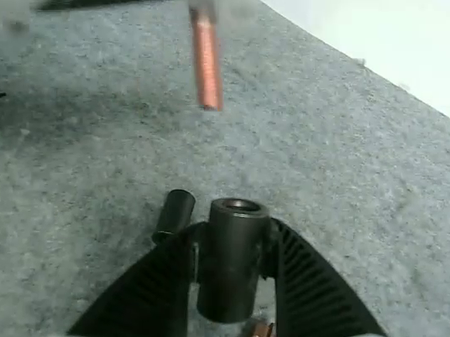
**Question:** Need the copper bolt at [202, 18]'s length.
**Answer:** My estimate is 34 mm.

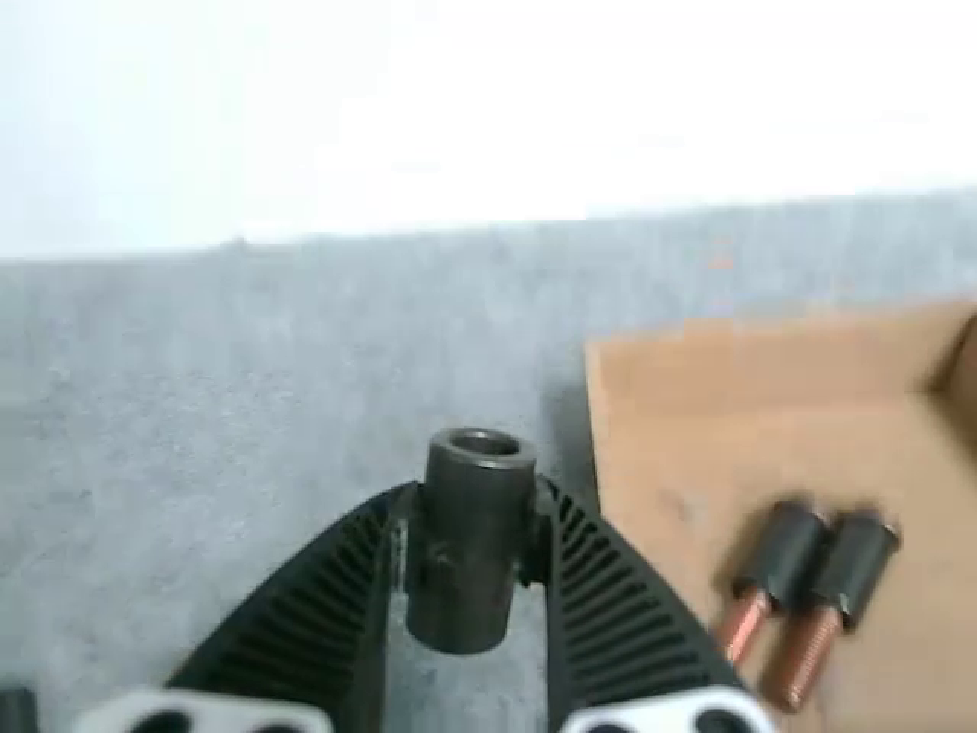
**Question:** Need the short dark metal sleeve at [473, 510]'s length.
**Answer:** My estimate is 40 mm.

